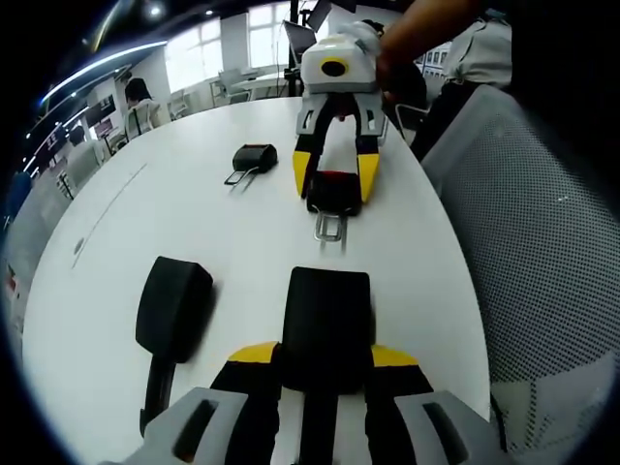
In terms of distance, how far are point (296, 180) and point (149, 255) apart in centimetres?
18.1

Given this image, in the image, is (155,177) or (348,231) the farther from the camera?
(155,177)

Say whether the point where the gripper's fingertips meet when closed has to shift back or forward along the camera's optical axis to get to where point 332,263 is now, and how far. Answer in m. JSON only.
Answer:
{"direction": "forward", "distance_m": 0.046}

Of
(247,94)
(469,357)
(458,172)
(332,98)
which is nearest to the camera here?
(469,357)

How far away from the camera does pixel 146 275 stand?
0.491 feet

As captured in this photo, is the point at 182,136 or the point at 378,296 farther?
the point at 182,136

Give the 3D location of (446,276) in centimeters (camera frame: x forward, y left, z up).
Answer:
(15.4, -10.9, -2.4)

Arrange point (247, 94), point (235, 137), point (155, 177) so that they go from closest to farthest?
point (155, 177), point (235, 137), point (247, 94)

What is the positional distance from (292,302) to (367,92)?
0.737ft

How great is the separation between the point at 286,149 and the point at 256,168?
75 mm

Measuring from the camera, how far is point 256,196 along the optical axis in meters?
0.214

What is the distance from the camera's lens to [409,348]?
4.73 inches

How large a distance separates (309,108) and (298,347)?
233mm

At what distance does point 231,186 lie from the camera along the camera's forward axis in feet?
0.749

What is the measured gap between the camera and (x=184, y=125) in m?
0.479

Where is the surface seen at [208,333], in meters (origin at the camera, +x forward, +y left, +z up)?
(0.124, 0.081, -0.061)

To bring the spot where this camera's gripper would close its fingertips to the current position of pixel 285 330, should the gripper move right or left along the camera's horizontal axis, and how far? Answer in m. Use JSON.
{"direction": "left", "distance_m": 0.023}

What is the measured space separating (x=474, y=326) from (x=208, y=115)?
811 millimetres

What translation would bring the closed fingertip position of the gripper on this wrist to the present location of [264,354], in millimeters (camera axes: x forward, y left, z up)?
(-25, 31, 6)

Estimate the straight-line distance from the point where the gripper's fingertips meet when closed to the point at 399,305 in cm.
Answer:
6.2

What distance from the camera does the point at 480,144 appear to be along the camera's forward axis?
0.177 m

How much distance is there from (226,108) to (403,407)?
32.76 inches

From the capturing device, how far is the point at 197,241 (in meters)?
0.175

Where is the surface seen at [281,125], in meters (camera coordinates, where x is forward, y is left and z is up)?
(0.360, 0.080, 0.252)

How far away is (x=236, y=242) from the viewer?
17.4cm

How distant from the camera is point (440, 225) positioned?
0.625 feet

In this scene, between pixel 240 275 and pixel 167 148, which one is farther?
pixel 167 148
